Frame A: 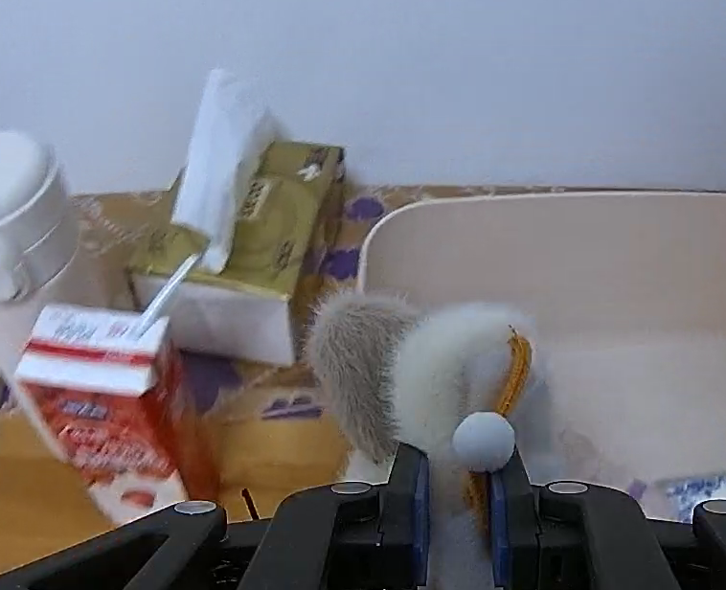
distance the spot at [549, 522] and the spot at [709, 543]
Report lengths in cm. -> 2.7
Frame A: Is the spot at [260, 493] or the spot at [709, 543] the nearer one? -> spot at [709, 543]
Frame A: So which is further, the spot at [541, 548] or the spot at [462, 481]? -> spot at [462, 481]
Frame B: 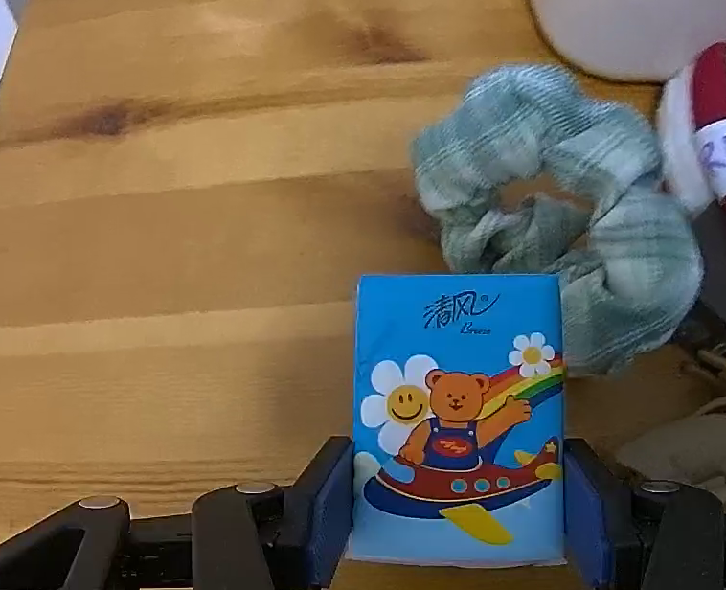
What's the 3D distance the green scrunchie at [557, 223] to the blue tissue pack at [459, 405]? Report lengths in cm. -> 5.8
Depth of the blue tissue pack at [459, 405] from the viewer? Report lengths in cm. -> 12.1
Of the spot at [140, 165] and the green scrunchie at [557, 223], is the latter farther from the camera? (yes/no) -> No.
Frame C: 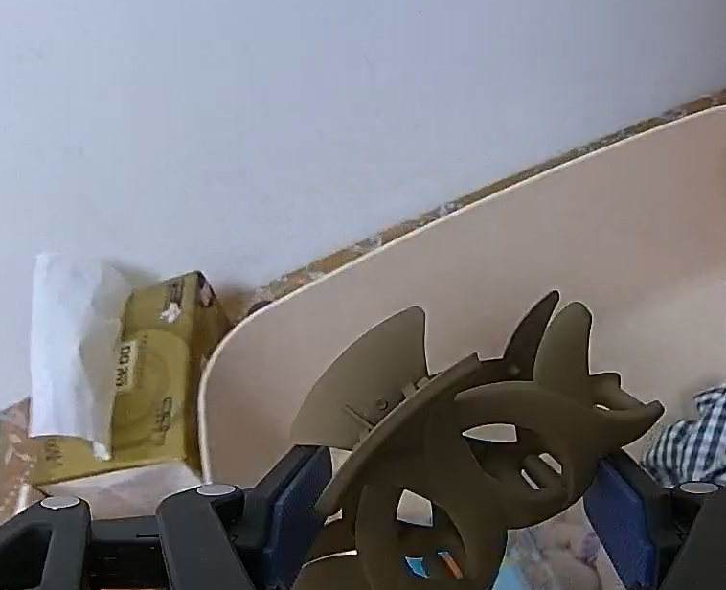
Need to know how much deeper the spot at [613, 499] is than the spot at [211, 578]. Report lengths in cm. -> 2.6
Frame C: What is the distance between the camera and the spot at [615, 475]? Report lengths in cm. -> 10.1
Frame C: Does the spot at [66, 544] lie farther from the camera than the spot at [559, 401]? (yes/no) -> No.
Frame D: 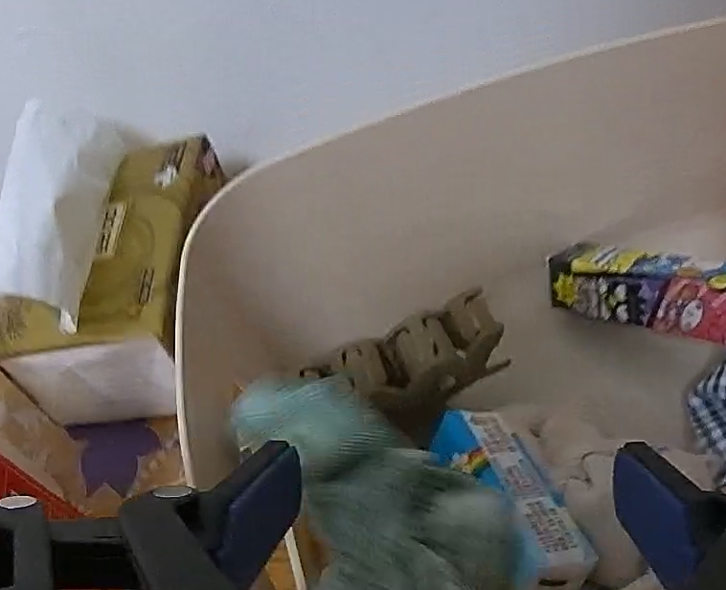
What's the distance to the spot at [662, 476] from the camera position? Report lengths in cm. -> 9.8
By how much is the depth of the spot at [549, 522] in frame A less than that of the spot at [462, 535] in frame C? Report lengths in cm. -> 2.6
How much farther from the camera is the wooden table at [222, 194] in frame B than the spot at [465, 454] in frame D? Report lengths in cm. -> 3.0
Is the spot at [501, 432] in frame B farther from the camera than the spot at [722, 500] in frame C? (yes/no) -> Yes.
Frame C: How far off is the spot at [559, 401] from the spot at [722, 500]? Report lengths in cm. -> 3.7
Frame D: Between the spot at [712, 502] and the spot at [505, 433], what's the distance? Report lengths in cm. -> 8.6
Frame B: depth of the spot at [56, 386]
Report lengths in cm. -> 18.5
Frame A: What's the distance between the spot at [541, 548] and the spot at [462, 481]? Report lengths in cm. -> 3.5
